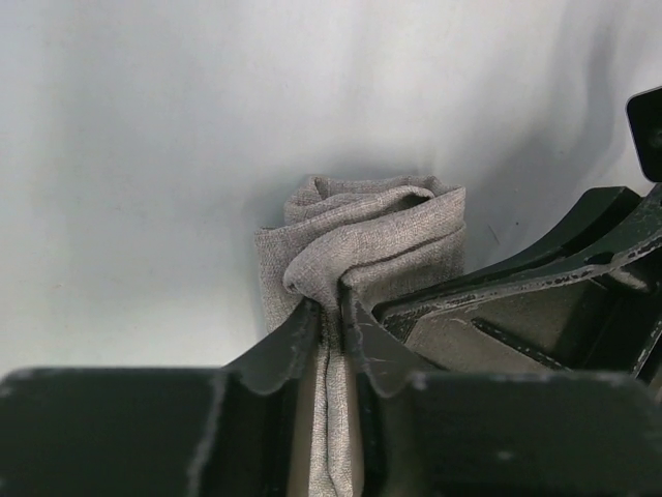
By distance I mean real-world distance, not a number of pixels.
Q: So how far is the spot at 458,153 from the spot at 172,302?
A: 130mm
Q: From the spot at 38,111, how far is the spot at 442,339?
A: 138mm
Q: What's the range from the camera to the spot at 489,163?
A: 176mm
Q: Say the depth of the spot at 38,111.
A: 111mm
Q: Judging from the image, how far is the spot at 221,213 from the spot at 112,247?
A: 37mm
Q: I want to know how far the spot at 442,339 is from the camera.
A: 127mm
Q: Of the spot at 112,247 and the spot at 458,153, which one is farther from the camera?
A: the spot at 458,153
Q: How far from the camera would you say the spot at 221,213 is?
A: 139mm
